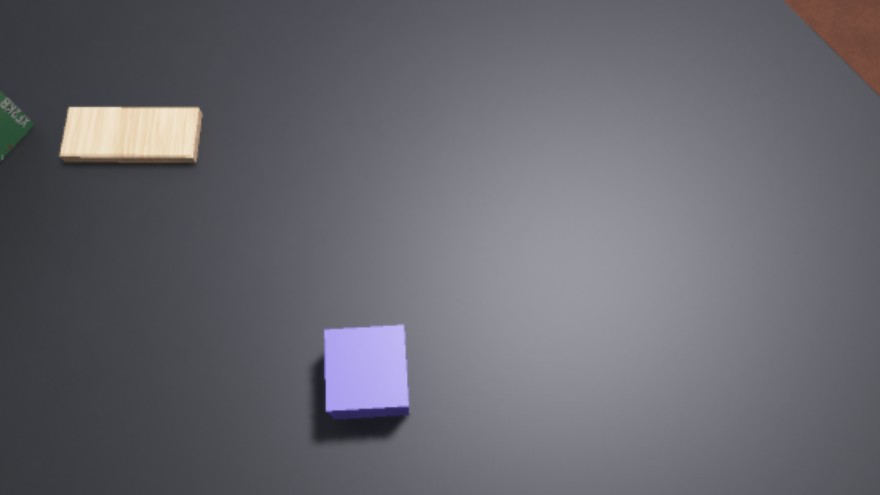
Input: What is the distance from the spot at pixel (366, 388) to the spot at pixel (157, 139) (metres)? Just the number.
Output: 0.129
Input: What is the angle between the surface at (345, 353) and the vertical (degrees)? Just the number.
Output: 90
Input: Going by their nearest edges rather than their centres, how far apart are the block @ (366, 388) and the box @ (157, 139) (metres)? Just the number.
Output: 0.089
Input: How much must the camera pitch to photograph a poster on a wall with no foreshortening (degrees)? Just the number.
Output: 71
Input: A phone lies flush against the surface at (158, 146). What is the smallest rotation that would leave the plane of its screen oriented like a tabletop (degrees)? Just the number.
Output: 1
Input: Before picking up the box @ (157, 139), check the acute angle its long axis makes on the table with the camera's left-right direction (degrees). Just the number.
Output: 0
